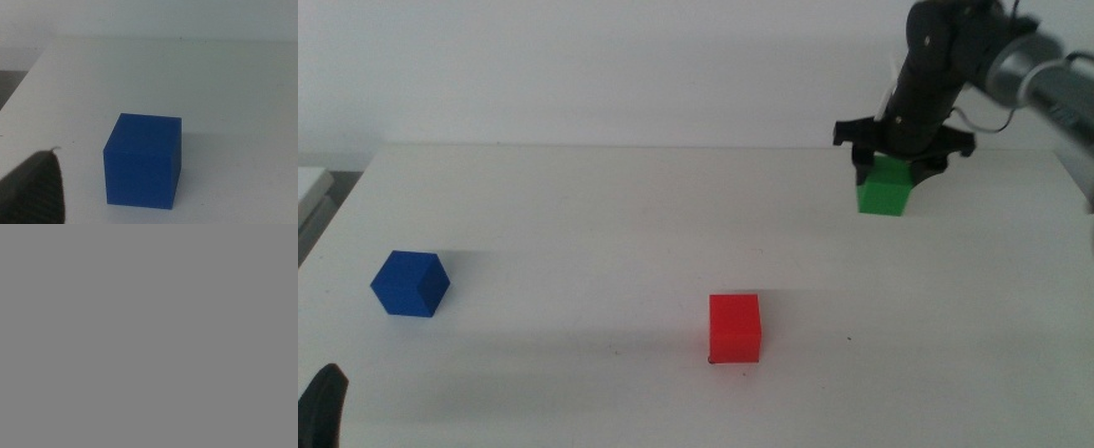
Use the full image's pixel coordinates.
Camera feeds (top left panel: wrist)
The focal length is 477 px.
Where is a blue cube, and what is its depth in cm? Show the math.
Position in the image: (142, 162)
Edges: (139, 206), (145, 115)
Apparent span = sqrt((145 - 139)**2 + (206 - 115)**2) = 91 px
Actual span ~ 6.9 cm
Depth = focal length * actual span / apparent span = 477 * 6.9 / 91 = 36.2 cm
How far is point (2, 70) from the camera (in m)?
0.68
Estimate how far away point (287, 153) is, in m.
0.43
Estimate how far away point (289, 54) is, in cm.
60.9
